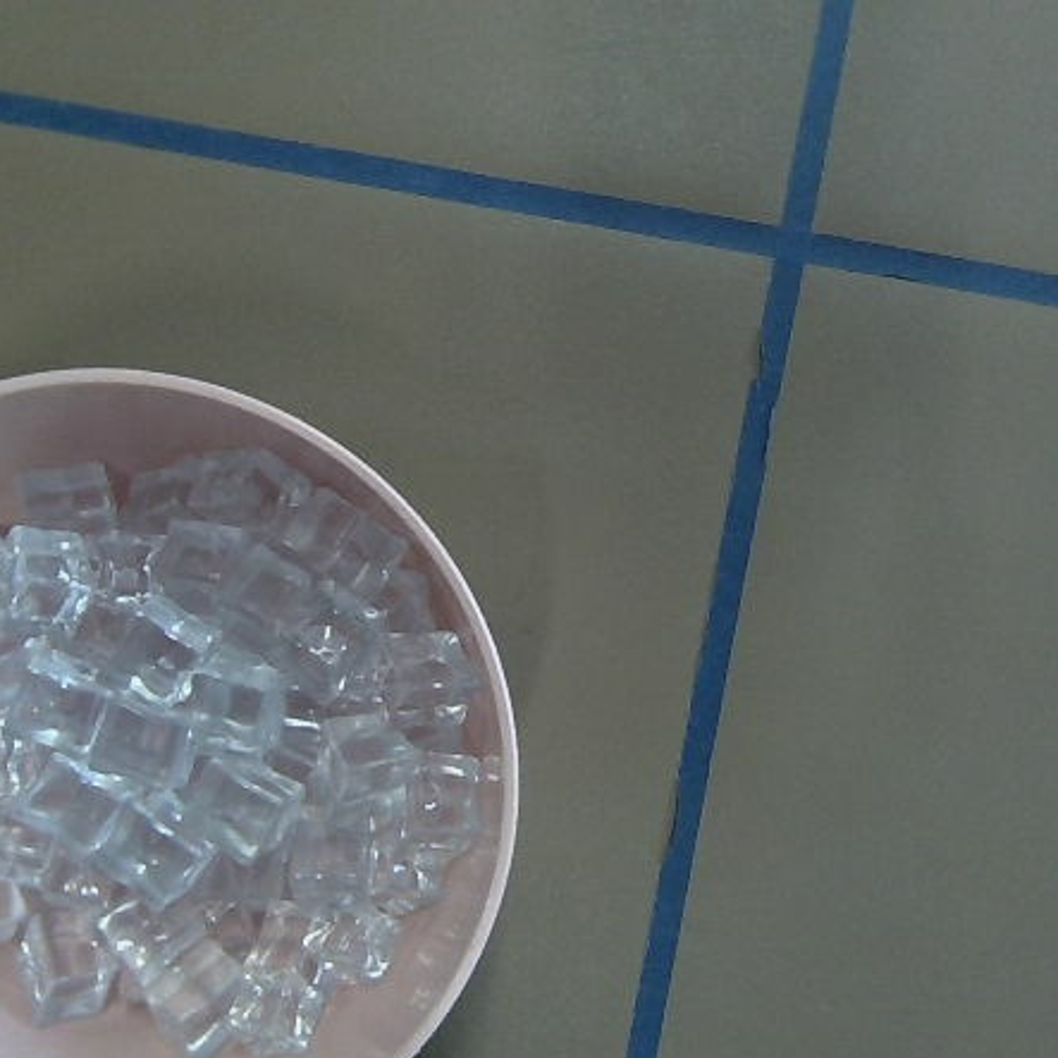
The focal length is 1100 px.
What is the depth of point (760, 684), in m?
0.363
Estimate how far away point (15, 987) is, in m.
0.321
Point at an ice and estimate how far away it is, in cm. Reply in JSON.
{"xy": [70, 966], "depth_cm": 32.1}
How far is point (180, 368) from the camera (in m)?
0.364
